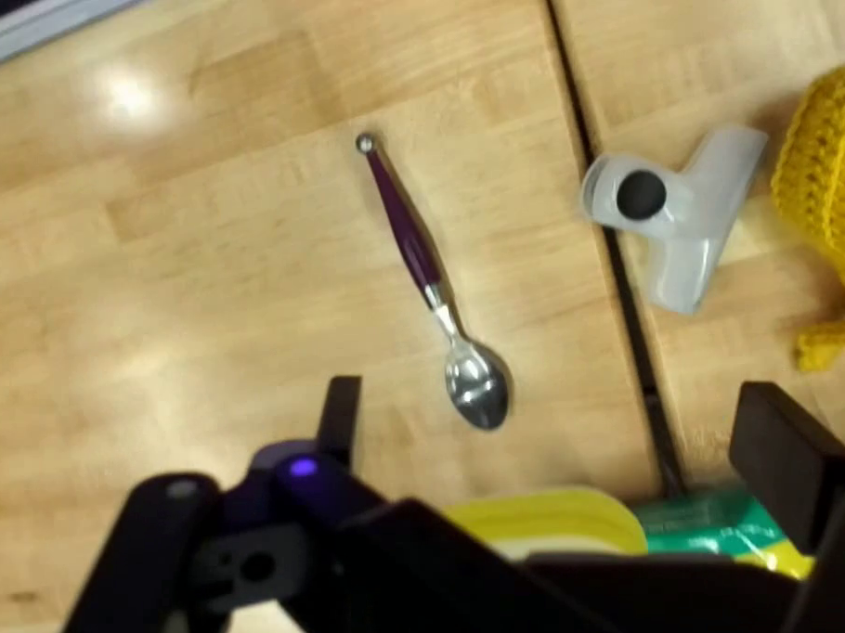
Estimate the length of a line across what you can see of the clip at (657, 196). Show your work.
Real size ≈ 7.0 cm
Edges: (590, 168), (732, 228)
Apparent size = √((732 − 590)² + (228 − 168)²) = 154 px
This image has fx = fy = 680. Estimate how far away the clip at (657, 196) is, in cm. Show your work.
Depth = focal length × real size ÷ apparent size = 680 × 7.0 ÷ 154 = 30.9 cm
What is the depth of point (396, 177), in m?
0.355
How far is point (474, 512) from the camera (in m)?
0.296
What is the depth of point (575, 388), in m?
0.359
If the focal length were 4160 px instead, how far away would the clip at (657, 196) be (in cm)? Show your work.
Depth = focal length × real size ÷ apparent size = 4160 × 7.0 ÷ 154 = 189.1 cm
